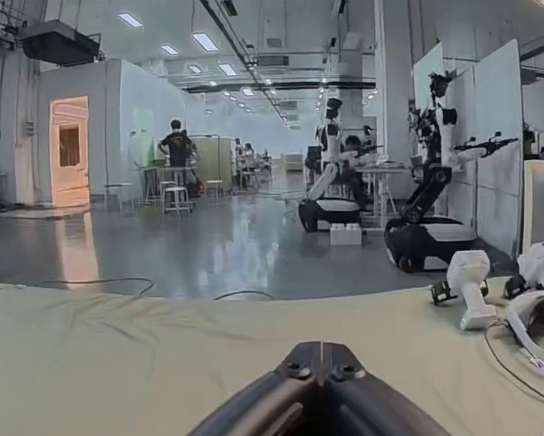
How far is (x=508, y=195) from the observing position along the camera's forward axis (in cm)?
243.0

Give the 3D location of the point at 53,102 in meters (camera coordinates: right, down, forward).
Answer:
(-4.725, -2.296, 6.516)

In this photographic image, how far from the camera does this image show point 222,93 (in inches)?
288.82

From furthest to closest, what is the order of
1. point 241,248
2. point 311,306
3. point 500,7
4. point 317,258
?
1. point 500,7
2. point 241,248
3. point 317,258
4. point 311,306

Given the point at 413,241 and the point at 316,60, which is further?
the point at 316,60

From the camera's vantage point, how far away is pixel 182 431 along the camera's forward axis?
1.633 ft

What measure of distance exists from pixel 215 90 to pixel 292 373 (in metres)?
7.730

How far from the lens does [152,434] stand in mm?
486

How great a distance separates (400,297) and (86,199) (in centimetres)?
722.8

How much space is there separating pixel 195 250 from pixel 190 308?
270.5cm

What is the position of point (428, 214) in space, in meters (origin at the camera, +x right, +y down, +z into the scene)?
(1.393, -0.015, 2.996)

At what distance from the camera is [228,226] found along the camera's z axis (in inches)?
184.98

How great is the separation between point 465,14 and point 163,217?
6.888m

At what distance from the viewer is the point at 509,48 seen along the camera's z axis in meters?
2.140

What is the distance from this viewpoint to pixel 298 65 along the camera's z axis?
7.452m

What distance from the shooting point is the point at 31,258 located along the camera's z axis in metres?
3.304

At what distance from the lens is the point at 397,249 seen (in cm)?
258.4

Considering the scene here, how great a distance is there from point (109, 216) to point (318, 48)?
18.068 ft

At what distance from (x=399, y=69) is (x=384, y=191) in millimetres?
2644

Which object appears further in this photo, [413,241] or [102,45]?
[102,45]

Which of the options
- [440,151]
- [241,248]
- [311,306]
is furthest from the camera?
[241,248]

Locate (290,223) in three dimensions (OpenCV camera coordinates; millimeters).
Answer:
(244, 75, 4675)

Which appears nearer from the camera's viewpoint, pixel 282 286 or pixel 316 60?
pixel 282 286
